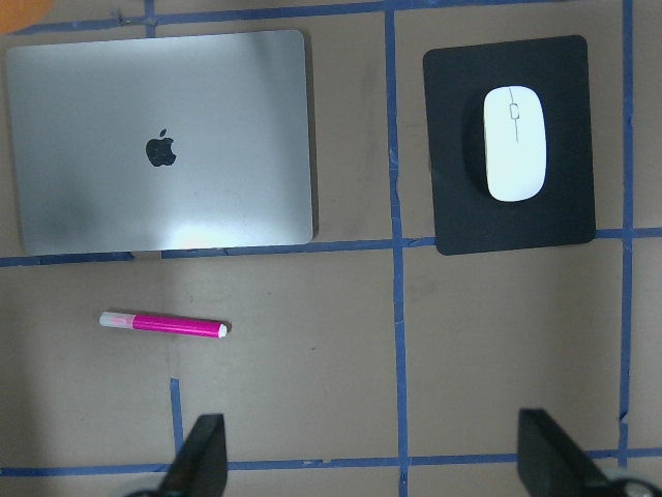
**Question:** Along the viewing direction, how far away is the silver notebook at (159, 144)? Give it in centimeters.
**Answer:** 48.3

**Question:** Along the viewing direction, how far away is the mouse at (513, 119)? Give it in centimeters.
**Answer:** 46.0

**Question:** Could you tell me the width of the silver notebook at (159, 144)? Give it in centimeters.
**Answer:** 20.9

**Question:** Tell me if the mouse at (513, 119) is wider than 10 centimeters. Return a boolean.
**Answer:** False

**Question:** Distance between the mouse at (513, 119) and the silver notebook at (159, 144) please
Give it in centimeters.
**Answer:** 34.9

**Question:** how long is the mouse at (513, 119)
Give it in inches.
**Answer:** 4.3

